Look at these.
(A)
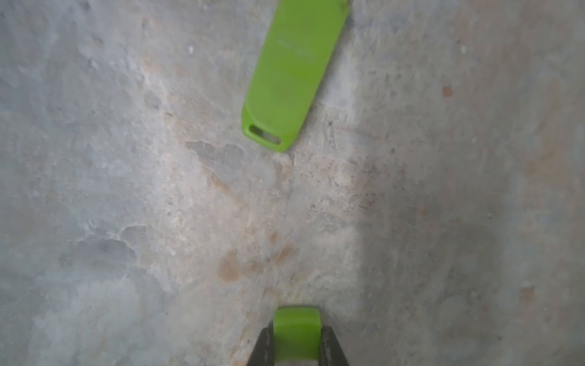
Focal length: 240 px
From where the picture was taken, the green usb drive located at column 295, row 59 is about 2.9 inches away.
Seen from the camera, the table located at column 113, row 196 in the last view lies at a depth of 3.3 inches.
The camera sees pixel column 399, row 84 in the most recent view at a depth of 3.2 inches.
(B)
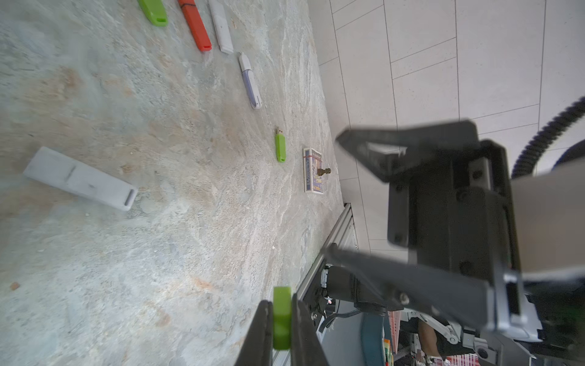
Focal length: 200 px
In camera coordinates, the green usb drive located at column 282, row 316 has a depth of 3.2 inches.
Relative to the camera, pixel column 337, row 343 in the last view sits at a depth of 18.5 inches.
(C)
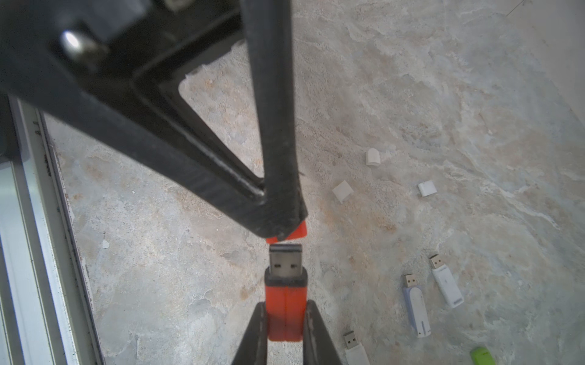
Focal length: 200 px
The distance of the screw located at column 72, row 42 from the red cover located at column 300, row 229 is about 2.9 inches.
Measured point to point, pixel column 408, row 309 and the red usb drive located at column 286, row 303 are 8.5 inches apart.
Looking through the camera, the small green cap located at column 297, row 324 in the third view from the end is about 3.3 inches away.
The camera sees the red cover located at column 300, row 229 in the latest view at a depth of 3.0 inches.
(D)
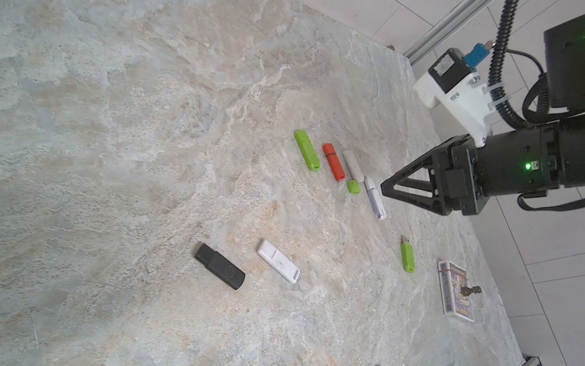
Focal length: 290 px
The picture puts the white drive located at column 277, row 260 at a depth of 12.4 inches.
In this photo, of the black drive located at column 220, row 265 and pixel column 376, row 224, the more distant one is pixel column 376, row 224.
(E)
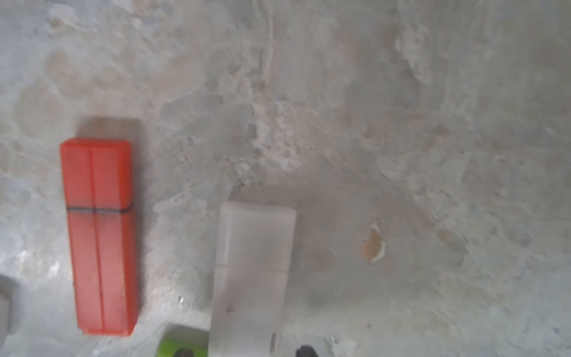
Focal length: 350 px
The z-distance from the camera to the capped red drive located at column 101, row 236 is 3.6 inches.
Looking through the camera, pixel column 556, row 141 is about 4.3 inches away.
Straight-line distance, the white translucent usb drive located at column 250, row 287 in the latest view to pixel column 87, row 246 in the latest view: 1.9 inches.
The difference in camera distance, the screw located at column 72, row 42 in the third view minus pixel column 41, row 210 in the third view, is -6.5 inches.
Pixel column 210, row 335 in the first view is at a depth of 3.7 inches.
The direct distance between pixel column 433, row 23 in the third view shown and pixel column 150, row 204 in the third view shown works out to 19.4 inches.
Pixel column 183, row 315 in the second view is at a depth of 7.3 inches.
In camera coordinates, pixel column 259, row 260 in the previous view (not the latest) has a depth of 11.9 inches.
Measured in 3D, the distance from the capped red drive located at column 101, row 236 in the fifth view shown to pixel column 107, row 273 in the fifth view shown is 0.4 inches.
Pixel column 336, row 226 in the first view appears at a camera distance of 3.5 inches.
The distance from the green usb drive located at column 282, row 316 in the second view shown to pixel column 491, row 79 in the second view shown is 26.6 inches.
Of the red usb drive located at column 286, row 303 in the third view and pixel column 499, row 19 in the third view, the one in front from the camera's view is the red usb drive located at column 286, row 303 in the third view.
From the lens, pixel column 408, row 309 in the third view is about 9.0 inches away.
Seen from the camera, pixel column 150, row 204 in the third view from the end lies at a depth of 8.8 inches.
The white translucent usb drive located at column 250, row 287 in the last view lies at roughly 4.0 inches from the camera.
